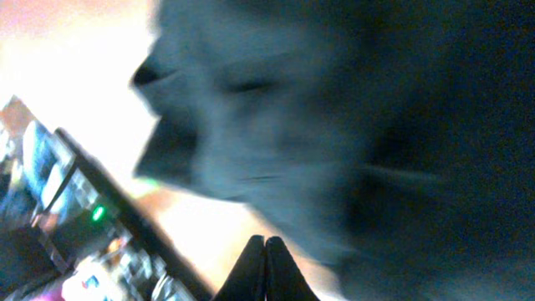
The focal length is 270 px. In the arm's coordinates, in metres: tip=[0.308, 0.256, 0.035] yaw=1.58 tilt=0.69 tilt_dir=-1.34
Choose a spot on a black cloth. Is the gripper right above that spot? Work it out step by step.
Black cloth: pixel (344, 107)
Spot straight below the gripper: (308, 204)
Offset right in the picture ≈ 0.005 m
Offset up in the picture ≈ 0.044 m
Picture right, in the arm's axes = (cos(yaw), sin(yaw)) = (cos(1.58), sin(1.58)) = (-0.009, 1.000)
Picture up, in the arm's axes = (-sin(yaw), cos(yaw)) = (-1.000, -0.009)
Move = offset right · picture right + offset up · picture up = 0.005 · (-0.009, 1.000) + 0.044 · (-1.000, -0.009) = (-0.044, 0.005) m
Target = tip + move = (0.308, 0.256) + (-0.044, 0.005) = (0.264, 0.261) m
Distance to move = √((-0.044)² + 0.005²) = 0.044 m
Lined up (within 0.02 m)? 0.044 ≥ 0.02, so no
